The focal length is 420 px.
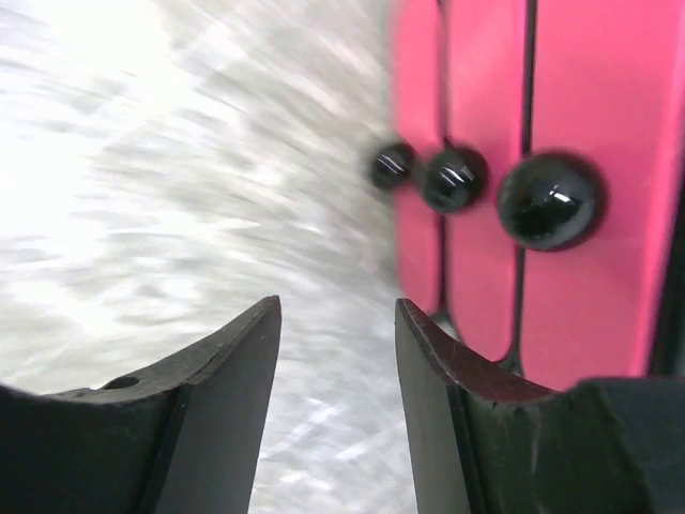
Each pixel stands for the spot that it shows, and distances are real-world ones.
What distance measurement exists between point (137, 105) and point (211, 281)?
103 millimetres

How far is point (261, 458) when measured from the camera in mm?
299

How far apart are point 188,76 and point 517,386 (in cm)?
21.8

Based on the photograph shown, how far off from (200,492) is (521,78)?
15.3 cm

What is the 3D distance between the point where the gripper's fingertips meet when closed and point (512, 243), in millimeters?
75

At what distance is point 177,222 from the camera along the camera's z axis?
23.7 cm

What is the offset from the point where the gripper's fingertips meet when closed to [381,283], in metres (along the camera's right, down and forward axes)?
(0.026, 0.001, 0.139)

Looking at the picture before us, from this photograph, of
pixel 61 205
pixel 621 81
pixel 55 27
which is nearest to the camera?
pixel 621 81

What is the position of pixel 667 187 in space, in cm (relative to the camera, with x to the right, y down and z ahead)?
(7.9, -1.7, 10.4)

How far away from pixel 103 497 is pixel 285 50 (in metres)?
0.226

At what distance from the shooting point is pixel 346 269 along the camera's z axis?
10.90 inches

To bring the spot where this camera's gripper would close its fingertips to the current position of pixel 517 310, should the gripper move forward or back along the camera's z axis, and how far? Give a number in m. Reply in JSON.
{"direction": "forward", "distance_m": 0.021}

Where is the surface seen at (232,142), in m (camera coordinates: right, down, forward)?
(-0.066, -0.062, 0.234)

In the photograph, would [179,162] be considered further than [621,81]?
Yes

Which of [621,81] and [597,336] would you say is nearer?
[621,81]

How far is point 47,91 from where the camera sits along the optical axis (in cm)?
20.2

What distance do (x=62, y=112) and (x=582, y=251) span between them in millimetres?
239

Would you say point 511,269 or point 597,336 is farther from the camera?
point 511,269

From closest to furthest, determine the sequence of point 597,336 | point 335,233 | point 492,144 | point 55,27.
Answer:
point 597,336
point 492,144
point 55,27
point 335,233

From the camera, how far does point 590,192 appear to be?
0.114m

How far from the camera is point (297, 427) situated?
30.1 cm

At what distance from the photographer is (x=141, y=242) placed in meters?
0.234

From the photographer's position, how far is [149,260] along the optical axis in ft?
0.782

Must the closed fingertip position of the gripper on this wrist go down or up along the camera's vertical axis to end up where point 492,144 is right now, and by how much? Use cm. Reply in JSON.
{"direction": "up", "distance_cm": 6.3}

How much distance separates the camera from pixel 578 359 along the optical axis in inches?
5.57

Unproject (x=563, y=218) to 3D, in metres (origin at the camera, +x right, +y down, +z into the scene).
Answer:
(0.059, -0.010, 0.117)

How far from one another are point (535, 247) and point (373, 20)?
0.178m
